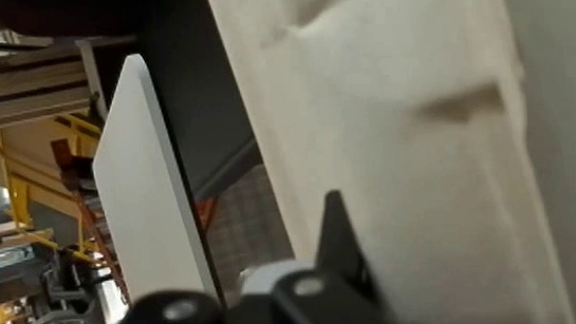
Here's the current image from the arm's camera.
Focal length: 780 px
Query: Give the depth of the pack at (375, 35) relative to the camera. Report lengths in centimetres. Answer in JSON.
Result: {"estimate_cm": 12.6}
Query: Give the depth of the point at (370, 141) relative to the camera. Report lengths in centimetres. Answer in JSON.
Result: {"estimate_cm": 13.1}
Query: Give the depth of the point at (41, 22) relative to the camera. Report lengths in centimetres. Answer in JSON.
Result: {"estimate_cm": 187.7}
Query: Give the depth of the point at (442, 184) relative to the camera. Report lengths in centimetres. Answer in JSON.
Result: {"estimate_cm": 12.2}
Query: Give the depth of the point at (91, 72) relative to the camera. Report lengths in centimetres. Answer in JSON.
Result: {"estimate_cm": 224.1}
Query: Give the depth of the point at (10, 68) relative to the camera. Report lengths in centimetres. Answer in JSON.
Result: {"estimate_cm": 232.8}
